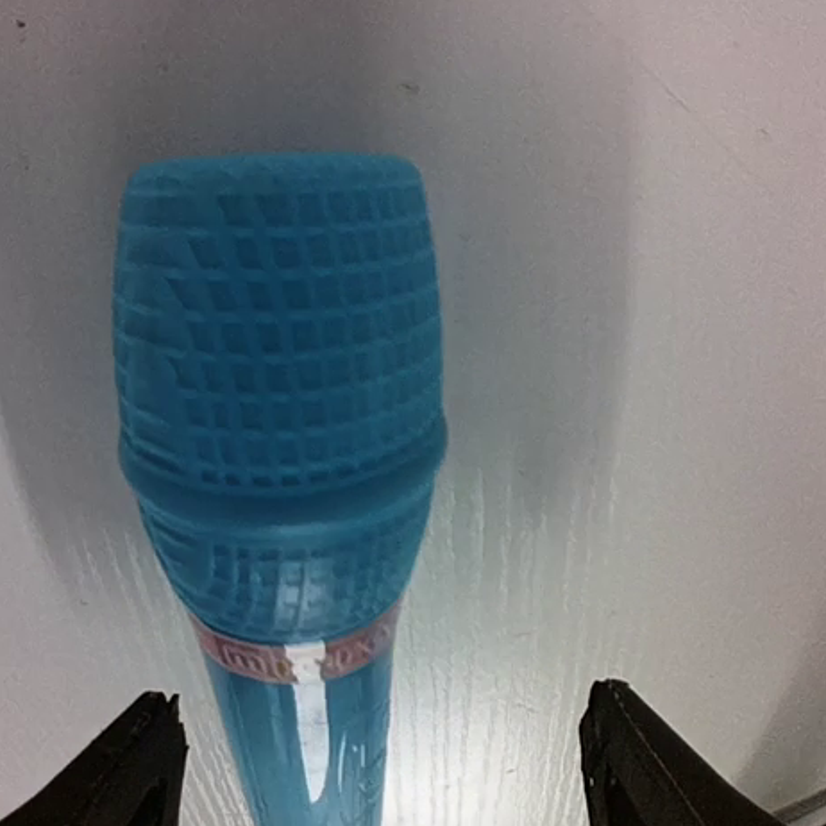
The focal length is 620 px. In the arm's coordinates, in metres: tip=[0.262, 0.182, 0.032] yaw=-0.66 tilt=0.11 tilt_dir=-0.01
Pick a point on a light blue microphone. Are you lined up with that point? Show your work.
Light blue microphone: at (279, 306)
Going straight down, the gripper lands at: (380, 727)
Error right in the image ≈ -0.010 m
Error up in the image ≈ 0.071 m
Image right, in the arm's axes = (cos(yaw), sin(yaw)) = (cos(-0.66), sin(-0.66)) = (0.790, -0.613)
Image up, in the arm's axes = (-sin(yaw), cos(yaw)) = (0.613, 0.790)
Move = error right * image right + error up * image up = -0.010 * (0.790, -0.613) + 0.071 * (0.613, 0.790) = (0.036, 0.062) m
Target = tip + move = (0.262, 0.182) + (0.036, 0.062) = (0.298, 0.244) m
Distance to move = sqrt(0.036^2 + 0.062^2) = 0.072 m
Lined up (within 0.02 m)? 0.072 >= 0.02, so no
